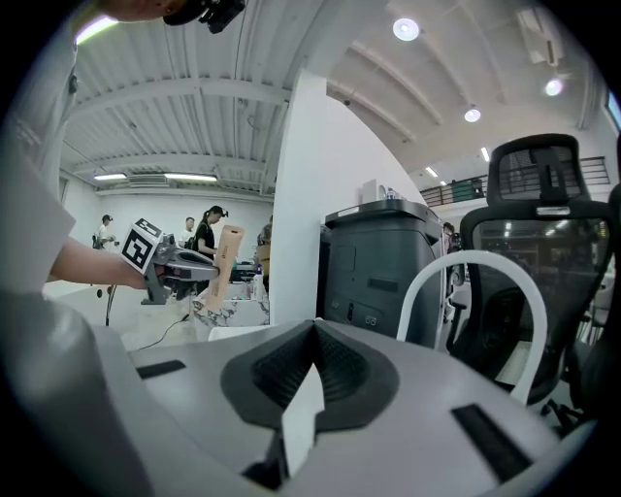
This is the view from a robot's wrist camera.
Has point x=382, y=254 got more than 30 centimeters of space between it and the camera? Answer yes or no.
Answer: yes
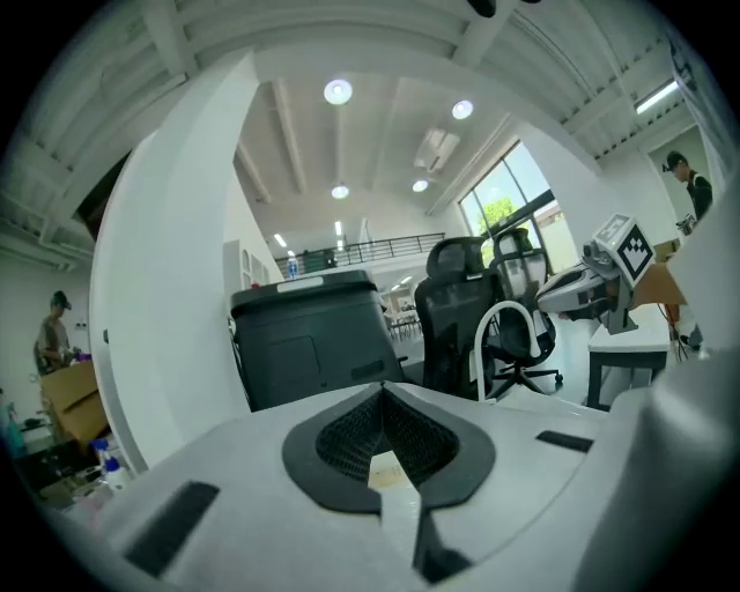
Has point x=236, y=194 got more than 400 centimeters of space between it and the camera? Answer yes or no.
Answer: no
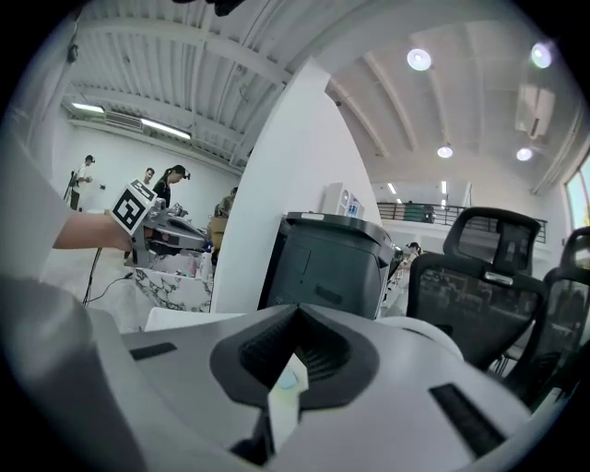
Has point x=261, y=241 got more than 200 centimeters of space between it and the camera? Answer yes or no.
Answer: no
